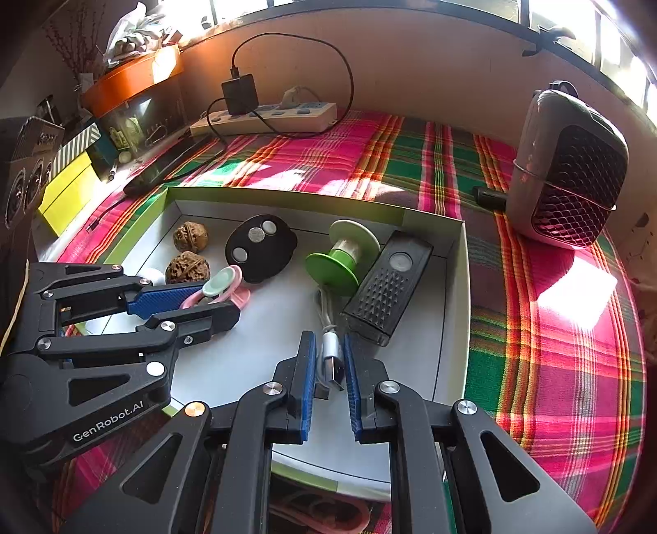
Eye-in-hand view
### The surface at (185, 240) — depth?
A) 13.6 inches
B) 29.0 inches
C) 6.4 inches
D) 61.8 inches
C

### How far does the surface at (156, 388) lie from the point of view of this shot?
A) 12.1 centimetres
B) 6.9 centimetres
B

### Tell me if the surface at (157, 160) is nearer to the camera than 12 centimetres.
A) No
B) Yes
A

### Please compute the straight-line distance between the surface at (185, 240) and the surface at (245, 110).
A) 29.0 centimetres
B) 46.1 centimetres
A

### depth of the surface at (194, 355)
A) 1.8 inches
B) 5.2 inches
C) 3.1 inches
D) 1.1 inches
B

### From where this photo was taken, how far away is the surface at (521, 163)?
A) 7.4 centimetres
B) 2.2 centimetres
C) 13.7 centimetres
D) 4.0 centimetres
C

